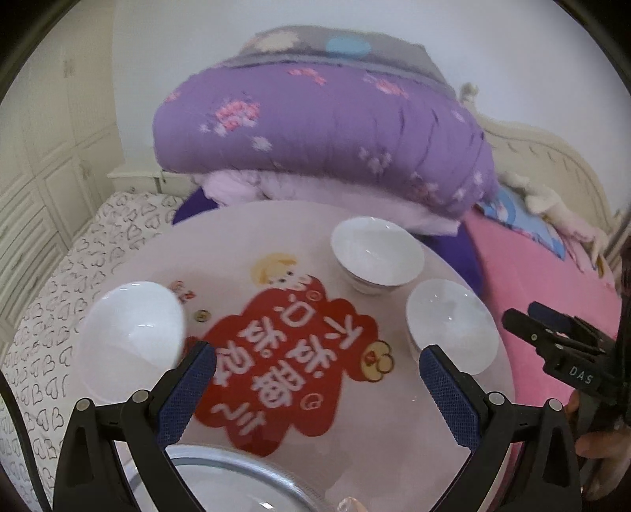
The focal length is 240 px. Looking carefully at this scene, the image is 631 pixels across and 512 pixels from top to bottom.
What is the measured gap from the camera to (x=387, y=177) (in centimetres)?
54.8

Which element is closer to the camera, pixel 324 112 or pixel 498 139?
pixel 324 112

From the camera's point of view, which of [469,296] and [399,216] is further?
[399,216]

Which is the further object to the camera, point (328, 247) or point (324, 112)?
point (324, 112)

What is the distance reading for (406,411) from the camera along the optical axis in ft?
0.71

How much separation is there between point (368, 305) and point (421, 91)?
628 millimetres

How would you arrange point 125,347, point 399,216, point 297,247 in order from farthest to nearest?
1. point 399,216
2. point 297,247
3. point 125,347

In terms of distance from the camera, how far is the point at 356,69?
528 mm

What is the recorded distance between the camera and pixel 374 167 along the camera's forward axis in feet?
1.73

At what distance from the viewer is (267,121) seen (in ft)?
1.54

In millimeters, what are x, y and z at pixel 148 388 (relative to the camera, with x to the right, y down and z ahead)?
(-179, 118, 195)

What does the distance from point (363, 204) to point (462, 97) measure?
0.84 m

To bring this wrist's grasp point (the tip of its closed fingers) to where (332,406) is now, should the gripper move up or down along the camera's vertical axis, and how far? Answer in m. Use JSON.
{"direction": "down", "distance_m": 0.090}

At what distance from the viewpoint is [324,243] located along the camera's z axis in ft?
1.21

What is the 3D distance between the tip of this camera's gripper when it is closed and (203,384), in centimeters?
6.4

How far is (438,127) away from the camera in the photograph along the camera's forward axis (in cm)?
45.1

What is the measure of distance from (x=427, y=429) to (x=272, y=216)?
1.231 ft

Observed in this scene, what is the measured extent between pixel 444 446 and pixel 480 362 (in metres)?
0.10

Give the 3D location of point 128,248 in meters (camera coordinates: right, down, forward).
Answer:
(-0.819, -0.125, 0.833)

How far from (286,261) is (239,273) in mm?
67

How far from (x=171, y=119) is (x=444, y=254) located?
2.761ft

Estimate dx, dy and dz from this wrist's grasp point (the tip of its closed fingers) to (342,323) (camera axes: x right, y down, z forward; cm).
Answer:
(2.9, 1.9, 15.0)

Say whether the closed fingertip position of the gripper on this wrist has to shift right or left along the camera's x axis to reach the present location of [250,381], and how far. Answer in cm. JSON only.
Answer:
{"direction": "left", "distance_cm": 6.6}

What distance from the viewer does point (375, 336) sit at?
0.27 m

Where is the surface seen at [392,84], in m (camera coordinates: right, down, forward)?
(0.204, -0.523, 0.494)

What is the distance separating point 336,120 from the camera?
459mm

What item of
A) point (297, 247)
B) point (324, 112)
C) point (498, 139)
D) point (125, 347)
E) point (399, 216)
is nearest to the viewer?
point (125, 347)
